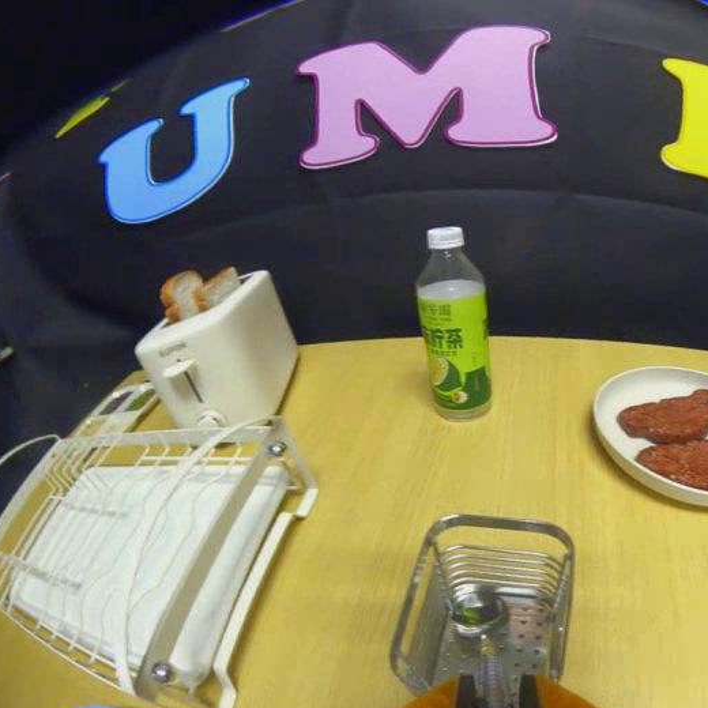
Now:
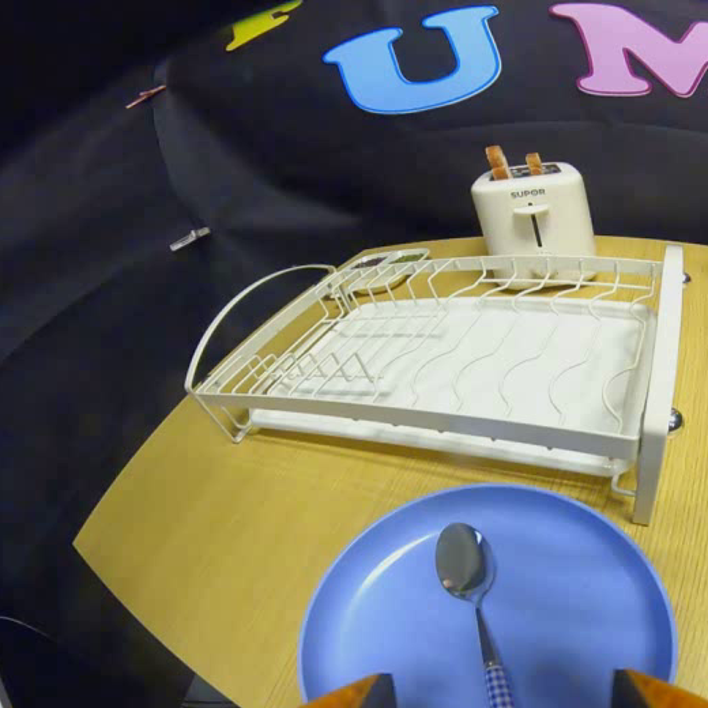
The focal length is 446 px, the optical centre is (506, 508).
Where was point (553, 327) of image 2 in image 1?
[193, 502]
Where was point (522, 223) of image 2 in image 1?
[177, 383]
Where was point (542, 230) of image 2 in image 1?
[198, 385]
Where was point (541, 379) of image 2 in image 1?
[171, 568]
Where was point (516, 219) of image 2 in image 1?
[170, 380]
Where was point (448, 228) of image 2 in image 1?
hidden
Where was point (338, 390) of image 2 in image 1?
[65, 565]
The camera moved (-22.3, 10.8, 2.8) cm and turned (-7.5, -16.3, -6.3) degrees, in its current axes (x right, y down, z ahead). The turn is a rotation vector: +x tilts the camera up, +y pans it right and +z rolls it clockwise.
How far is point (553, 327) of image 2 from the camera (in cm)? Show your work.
Match in image 1: (193, 502)
Lens distortion: too large to triangulate
Depth ≈ 39.0 cm
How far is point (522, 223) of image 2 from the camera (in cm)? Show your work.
Match in image 1: (177, 383)
Lens distortion: too large to triangulate
Depth ≈ 36.6 cm
